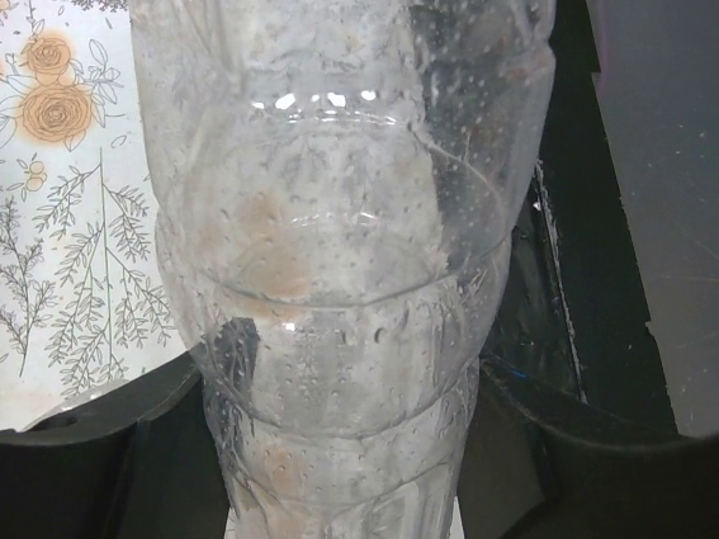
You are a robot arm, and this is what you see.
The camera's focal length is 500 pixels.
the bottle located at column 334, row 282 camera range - 8.5 cm
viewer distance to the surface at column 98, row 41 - 31.7 cm
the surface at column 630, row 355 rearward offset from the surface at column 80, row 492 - 24.8 cm
